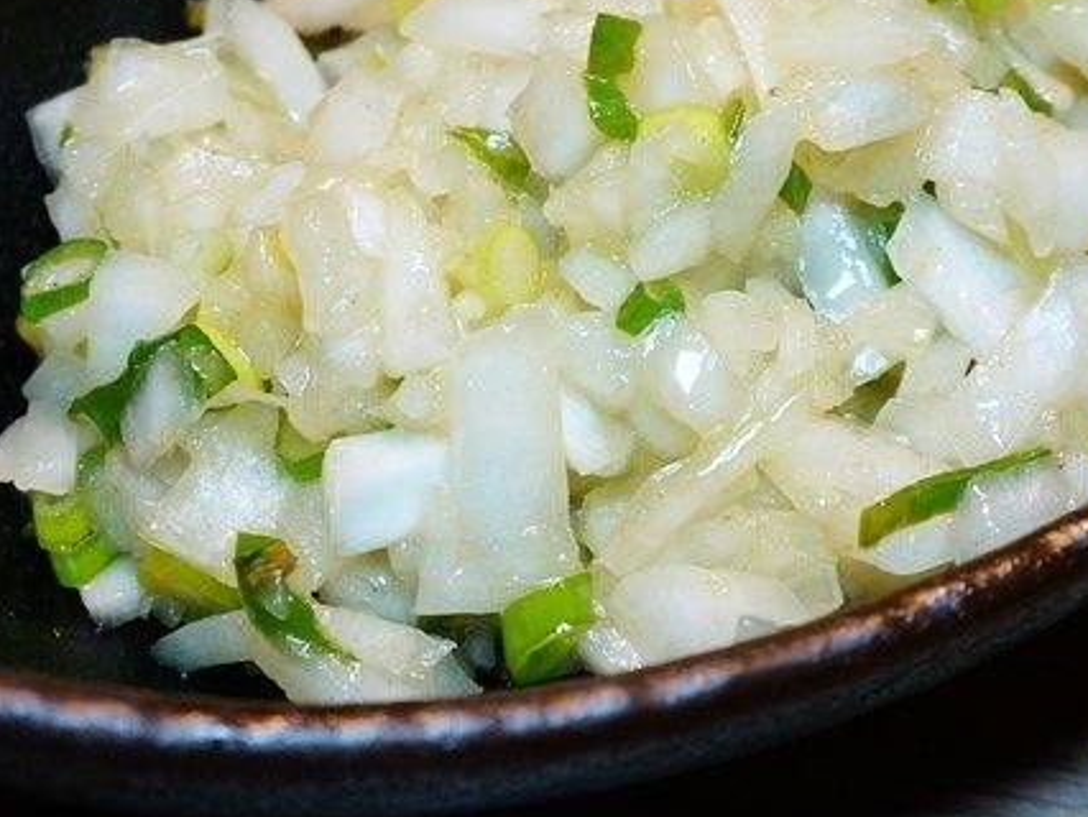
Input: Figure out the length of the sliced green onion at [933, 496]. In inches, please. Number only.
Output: 0.5
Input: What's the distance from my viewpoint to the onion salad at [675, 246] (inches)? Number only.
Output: 9.1
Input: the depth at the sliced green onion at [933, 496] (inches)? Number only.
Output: 8.7
